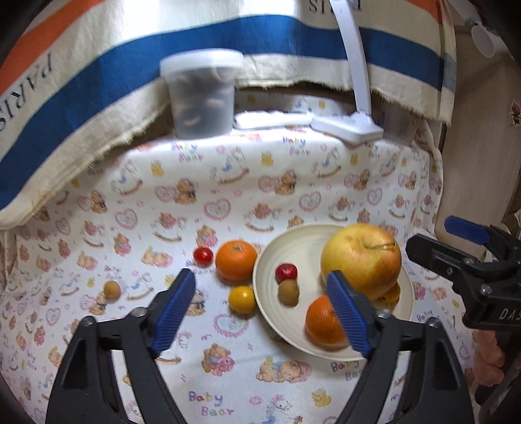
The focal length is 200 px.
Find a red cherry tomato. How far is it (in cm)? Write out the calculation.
Position in the image: (286, 271)
Edges: (275, 275), (297, 269)
Size in pixels = √((297 - 275)² + (275 - 269)²) = 23 px
Physical size ≈ 2.5 cm
Distance = focal length × physical size / size in pixels = 200 × 2.5 / 23 = 21.7 cm
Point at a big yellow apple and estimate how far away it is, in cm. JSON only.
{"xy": [366, 253], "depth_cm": 16.2}
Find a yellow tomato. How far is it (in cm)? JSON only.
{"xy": [241, 298], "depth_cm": 18.5}
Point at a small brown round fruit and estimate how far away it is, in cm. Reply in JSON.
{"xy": [288, 289], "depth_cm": 19.6}
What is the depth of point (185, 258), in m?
0.256
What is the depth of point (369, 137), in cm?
24.7
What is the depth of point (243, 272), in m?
0.214
